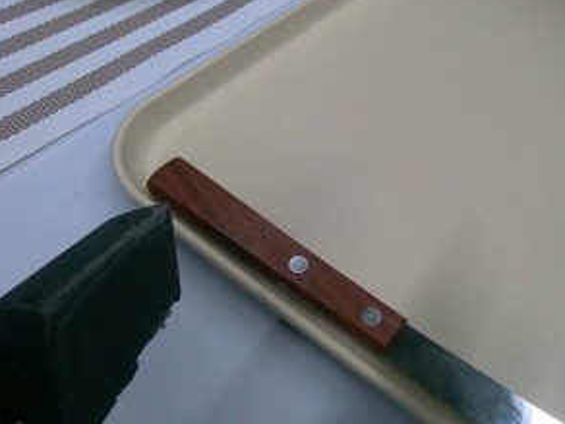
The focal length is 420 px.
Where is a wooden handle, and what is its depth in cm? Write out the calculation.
Pixel: (211, 210)
Endpoints: (158, 171), (393, 340)
Apparent size = √((393 - 158)² + (340 - 171)²) = 289 px
Real size ≈ 9.7 cm
Distance from the camera = focal length · real size / apparent size = 420 · 9.7 / 289 = 14.1 cm
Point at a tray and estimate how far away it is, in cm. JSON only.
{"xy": [478, 97], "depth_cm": 20.9}
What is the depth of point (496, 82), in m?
0.22
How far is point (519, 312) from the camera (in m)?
0.14
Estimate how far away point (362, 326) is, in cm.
12.3
